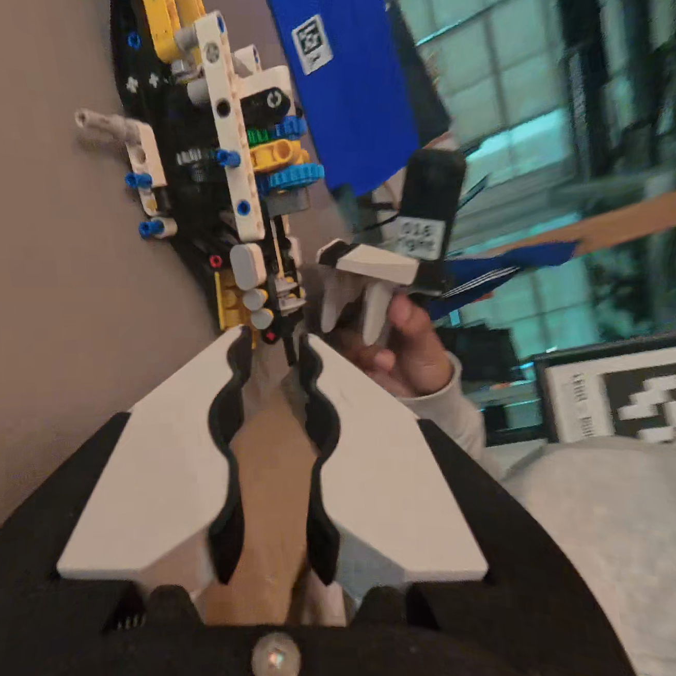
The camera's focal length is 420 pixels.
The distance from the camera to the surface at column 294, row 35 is 0.45 metres.
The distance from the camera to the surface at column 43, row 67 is 0.12 metres.
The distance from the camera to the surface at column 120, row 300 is 0.13 metres.
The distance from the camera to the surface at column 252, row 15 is 0.38 metres.
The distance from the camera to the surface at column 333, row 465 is 0.08 metres.
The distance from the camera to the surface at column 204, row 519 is 0.07 metres.
